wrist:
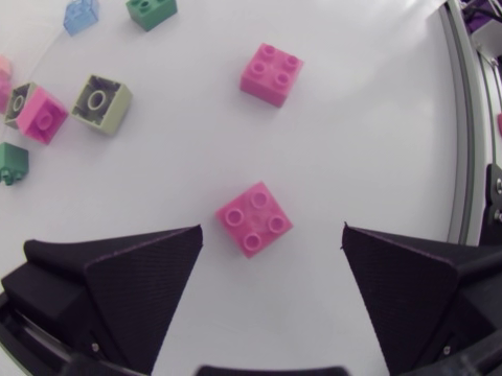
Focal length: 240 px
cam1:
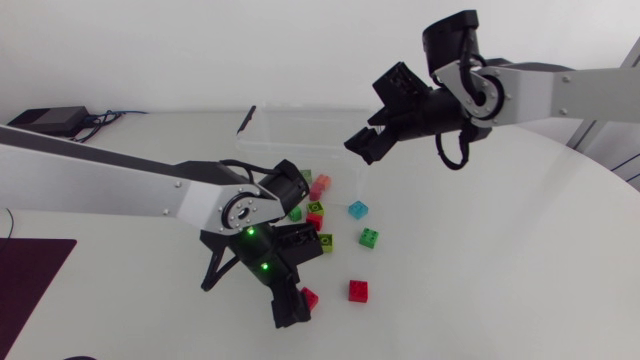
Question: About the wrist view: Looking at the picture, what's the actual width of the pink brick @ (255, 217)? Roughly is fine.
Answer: 31 mm

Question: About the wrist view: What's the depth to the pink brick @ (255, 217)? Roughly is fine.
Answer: 125 mm

